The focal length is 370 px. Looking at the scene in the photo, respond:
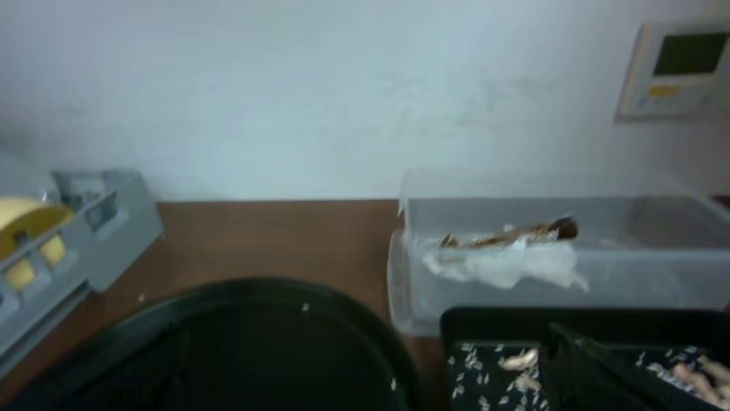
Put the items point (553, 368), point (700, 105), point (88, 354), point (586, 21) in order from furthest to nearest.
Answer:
point (700, 105), point (586, 21), point (88, 354), point (553, 368)

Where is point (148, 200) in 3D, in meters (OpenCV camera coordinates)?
(-0.326, -0.006, 0.564)

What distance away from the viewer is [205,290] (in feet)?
1.416

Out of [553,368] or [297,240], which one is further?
[297,240]

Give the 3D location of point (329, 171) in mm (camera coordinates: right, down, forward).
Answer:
(-56, -56, 635)

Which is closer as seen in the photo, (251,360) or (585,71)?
(251,360)

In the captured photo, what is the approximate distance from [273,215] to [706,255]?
21.20 inches

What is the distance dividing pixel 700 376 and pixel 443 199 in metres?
0.317

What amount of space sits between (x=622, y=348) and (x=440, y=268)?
0.625ft

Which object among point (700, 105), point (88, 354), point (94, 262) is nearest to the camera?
point (88, 354)

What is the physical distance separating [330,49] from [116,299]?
0.439 m

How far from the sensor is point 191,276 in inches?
19.24

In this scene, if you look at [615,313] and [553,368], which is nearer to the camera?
[553,368]

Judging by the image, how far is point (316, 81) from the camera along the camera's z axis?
1.857 feet

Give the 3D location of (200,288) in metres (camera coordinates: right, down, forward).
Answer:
(-0.190, 0.099, 0.434)

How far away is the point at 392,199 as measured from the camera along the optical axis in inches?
25.38

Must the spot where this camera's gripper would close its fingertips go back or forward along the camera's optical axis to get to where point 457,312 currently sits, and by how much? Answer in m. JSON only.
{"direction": "forward", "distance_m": 0.261}

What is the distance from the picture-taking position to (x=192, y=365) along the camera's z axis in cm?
35.9

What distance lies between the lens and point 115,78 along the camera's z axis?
584 mm

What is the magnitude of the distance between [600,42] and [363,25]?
333mm

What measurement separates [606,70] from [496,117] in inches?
6.33

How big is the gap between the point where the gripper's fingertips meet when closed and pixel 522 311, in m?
0.304

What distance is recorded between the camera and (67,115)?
619 mm

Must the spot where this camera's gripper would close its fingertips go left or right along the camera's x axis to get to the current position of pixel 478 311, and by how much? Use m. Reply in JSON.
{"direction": "right", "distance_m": 0.112}

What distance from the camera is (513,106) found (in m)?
0.564

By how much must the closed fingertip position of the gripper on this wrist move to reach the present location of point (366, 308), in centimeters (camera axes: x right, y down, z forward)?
(0.5, 7.5, 29.5)

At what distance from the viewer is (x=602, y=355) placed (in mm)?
73
